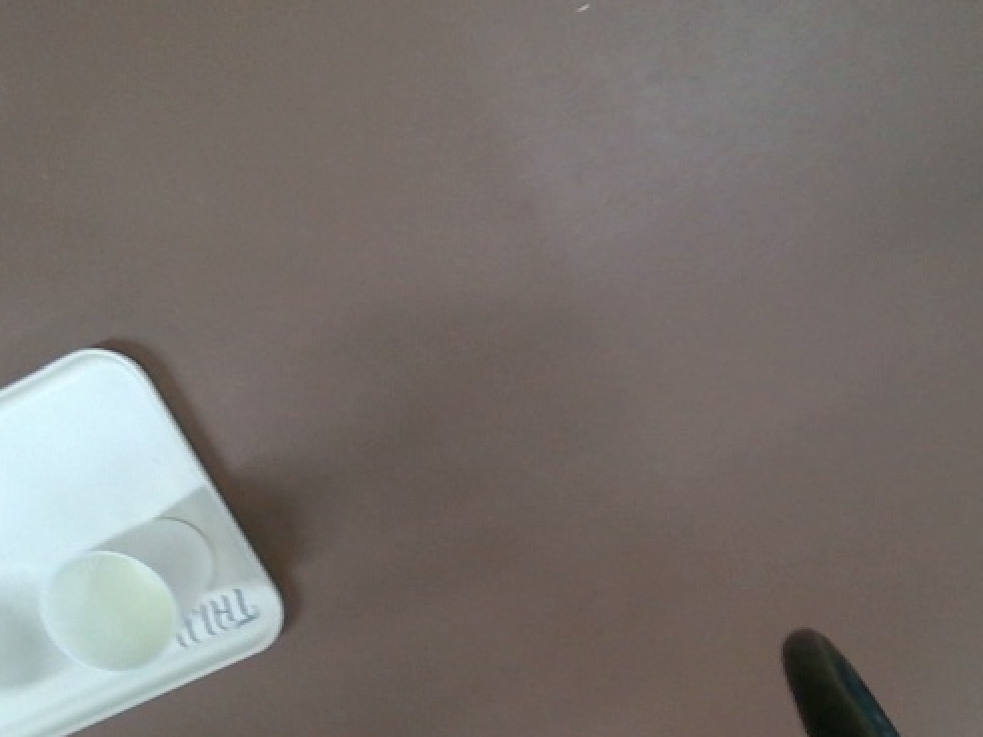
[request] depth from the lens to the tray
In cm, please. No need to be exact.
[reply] About 49 cm.
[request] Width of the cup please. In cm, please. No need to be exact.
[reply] About 7 cm.
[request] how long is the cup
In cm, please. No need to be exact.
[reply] About 10 cm.
